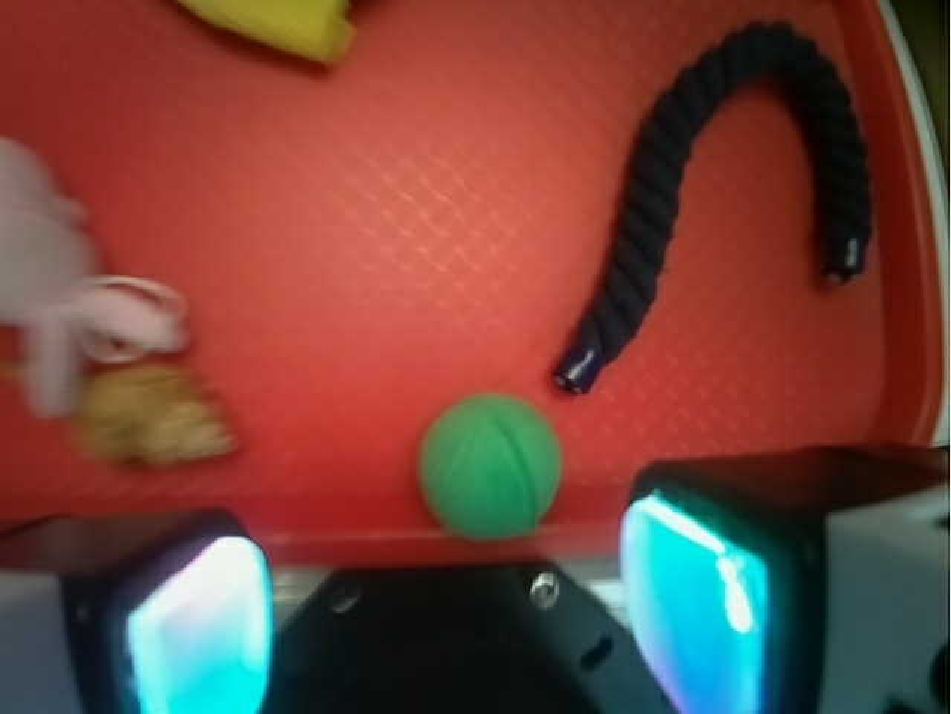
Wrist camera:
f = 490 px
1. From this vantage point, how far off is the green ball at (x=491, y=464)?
About 135 mm
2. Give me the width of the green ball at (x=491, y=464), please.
About 40 mm
